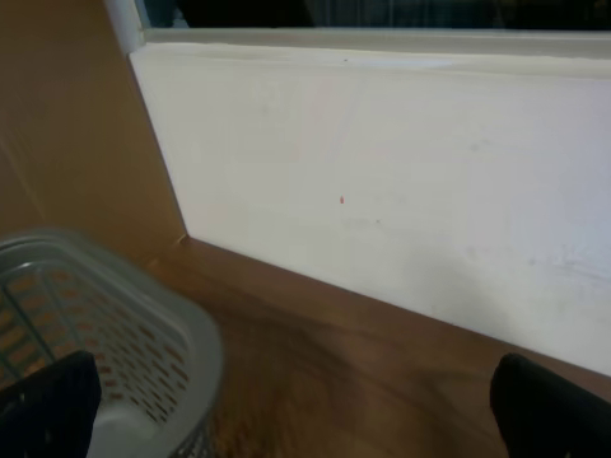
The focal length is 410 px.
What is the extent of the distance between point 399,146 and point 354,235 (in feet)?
0.531

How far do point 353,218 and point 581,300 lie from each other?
0.287 metres

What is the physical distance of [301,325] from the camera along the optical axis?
0.622m

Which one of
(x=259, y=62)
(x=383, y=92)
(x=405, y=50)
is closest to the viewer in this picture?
(x=405, y=50)

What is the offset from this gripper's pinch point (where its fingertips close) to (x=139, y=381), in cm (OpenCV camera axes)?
(-16.6, 12.2, 32.0)

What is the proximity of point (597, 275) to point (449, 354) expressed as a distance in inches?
7.89

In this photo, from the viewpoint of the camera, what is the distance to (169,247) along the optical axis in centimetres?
79.2

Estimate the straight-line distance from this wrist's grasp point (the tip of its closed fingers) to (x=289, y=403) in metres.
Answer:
0.467

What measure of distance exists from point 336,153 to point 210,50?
221mm

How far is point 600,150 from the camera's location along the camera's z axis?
15.17 inches

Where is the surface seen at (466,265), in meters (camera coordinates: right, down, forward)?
(0.205, 0.046, 0.533)

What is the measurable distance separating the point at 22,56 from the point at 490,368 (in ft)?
2.320

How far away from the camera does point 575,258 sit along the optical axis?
0.455 meters

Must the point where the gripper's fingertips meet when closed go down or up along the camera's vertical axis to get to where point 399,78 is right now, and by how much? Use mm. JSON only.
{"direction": "up", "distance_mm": 193}

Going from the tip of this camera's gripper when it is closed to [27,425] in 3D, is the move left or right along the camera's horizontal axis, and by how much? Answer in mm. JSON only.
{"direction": "left", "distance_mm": 45}

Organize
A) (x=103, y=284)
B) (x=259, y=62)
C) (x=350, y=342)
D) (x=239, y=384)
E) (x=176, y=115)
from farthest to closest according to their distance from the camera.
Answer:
(x=176, y=115)
(x=350, y=342)
(x=239, y=384)
(x=259, y=62)
(x=103, y=284)

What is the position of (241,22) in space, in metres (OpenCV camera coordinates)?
(-0.086, -0.276, 0.546)

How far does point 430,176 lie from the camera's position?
48.6cm

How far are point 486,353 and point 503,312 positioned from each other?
60 millimetres

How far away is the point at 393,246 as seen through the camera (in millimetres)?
575

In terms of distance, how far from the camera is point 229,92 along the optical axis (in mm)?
563

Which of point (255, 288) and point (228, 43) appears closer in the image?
point (228, 43)

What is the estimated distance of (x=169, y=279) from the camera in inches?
28.77

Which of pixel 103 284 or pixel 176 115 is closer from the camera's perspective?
pixel 103 284

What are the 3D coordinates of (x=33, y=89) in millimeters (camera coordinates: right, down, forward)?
(-347, -178, 511)

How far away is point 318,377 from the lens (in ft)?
1.798
